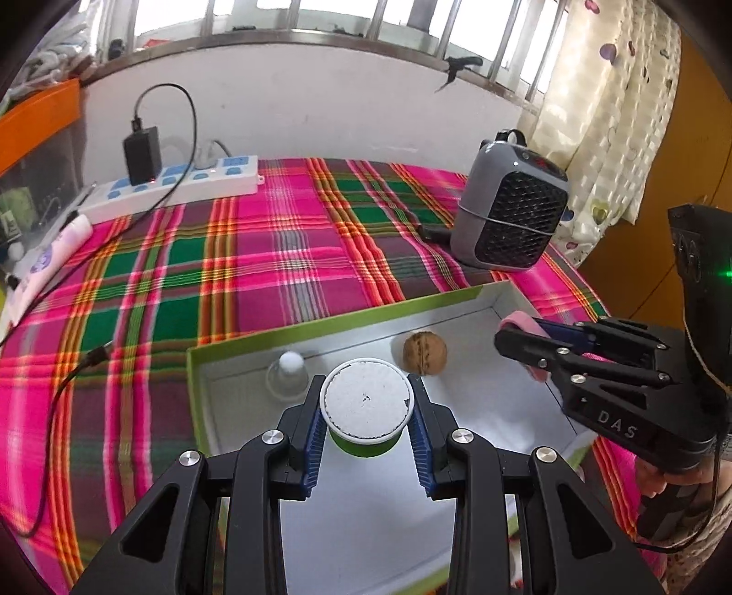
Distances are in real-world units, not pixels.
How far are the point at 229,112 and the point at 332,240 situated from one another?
32.6 cm

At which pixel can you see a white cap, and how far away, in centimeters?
[287,370], 13.5 centimeters

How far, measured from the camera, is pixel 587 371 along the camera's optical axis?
102 mm

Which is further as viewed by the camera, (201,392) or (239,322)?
(239,322)

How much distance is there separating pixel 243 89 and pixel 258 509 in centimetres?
50.5

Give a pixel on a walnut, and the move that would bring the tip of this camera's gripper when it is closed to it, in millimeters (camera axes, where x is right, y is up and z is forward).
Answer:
[424, 354], offset (36, 9, 37)

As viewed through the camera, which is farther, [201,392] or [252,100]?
[252,100]

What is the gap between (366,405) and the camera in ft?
0.313

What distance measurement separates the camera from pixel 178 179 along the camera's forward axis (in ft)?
0.812

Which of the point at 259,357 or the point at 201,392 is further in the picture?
the point at 259,357

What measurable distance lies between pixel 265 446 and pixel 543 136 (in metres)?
0.739

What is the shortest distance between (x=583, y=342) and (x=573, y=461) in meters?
0.079

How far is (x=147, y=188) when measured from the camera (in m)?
0.230

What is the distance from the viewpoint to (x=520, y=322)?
0.158 metres

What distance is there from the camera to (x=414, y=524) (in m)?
0.117

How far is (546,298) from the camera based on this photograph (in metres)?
0.276

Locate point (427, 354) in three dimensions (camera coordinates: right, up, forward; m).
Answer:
(0.037, -0.026, 0.167)

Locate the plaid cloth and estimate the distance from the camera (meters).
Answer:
[256, 256], 0.223 meters

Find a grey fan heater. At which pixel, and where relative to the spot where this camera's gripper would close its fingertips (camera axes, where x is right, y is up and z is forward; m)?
(513,206), offset (0.131, 0.128, 0.084)

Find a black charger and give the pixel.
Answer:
(142, 156)

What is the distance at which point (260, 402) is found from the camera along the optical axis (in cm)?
14.7

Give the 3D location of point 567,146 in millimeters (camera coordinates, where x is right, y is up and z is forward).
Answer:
(487, 399, 465)
